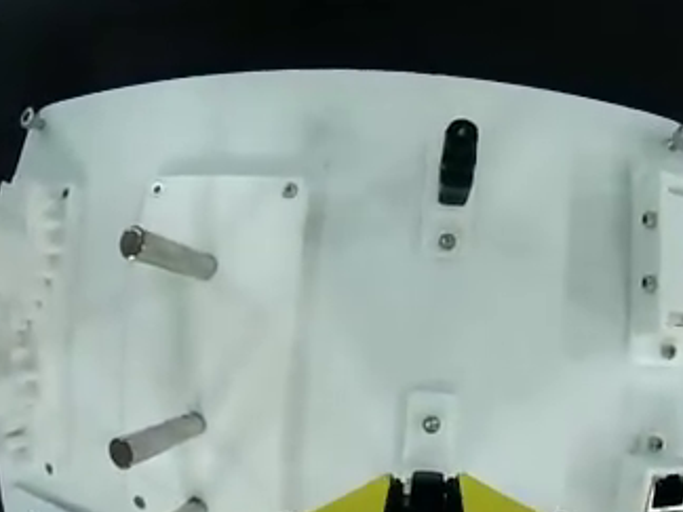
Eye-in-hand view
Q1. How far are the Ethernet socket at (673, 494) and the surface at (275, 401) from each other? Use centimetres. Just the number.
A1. 12.9

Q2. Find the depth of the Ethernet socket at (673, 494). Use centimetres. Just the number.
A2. 9.2

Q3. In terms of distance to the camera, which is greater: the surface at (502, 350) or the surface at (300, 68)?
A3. surface at (300, 68)

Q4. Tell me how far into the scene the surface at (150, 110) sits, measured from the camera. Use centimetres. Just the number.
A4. 16.3

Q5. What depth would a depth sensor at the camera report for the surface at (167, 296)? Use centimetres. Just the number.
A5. 14.4

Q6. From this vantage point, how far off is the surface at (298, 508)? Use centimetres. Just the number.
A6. 12.8

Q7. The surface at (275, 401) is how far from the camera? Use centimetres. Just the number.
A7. 13.2

